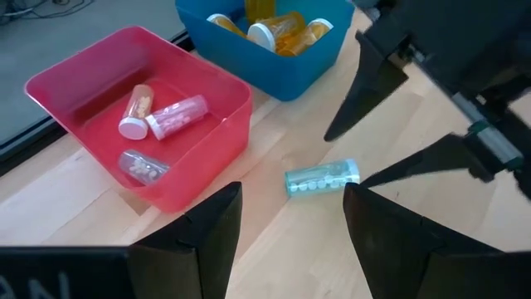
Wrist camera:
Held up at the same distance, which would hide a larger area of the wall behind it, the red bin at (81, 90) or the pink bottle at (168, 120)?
the red bin

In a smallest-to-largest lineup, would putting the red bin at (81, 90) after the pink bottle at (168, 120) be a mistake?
no

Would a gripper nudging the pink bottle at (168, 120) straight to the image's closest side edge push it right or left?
left

